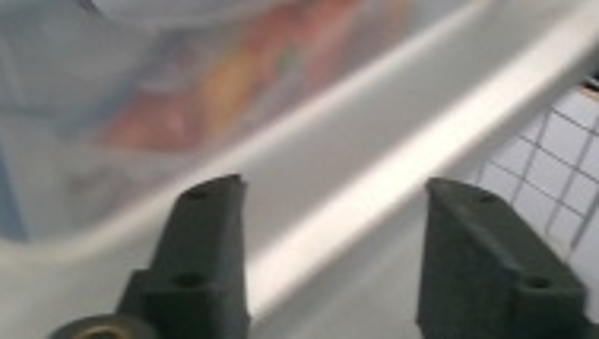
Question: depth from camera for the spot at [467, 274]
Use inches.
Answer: 4 in.

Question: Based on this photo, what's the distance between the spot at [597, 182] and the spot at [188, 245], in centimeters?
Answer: 41 cm.

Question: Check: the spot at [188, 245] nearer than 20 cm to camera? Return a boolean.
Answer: True

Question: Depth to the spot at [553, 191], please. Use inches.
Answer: 18 in.

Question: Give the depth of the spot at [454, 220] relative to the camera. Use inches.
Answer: 4 in.

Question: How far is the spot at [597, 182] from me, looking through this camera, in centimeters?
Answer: 44 cm.

